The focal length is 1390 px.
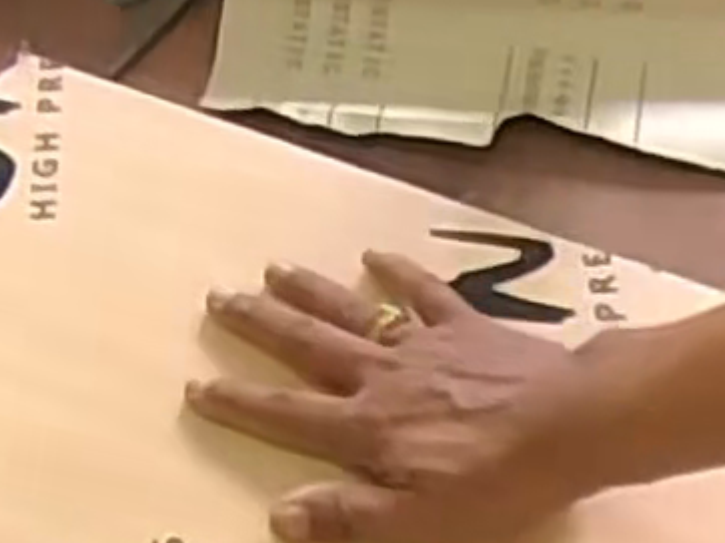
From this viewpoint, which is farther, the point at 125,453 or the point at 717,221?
the point at 717,221

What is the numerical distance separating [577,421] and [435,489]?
0.062 meters

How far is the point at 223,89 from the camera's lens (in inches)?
29.47

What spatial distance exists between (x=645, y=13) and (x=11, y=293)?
349 millimetres

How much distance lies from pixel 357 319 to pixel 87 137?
0.185 meters

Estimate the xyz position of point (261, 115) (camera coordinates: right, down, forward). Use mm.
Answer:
(-52, -81, 712)

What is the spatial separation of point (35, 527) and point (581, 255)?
27.4cm

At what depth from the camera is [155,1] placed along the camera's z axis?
0.777m

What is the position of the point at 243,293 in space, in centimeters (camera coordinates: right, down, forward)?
(-5.5, 1.0, 63.7)

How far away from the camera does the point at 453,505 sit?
53.9 centimetres

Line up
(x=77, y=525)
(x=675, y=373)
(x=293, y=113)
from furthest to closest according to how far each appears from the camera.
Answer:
(x=293, y=113), (x=77, y=525), (x=675, y=373)

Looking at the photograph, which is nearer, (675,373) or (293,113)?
(675,373)

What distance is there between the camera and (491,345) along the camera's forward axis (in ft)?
1.867

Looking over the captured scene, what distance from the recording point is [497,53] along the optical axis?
0.726m

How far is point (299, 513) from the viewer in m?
0.549

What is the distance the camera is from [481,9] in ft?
2.374

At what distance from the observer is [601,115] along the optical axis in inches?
27.59

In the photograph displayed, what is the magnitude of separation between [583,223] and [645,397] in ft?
0.624

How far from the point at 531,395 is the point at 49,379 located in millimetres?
218

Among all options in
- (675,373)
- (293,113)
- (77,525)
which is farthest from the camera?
(293,113)

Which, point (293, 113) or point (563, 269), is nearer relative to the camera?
point (563, 269)

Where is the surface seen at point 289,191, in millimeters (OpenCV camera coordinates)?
(-36, -39, 675)

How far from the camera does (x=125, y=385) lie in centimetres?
60.3
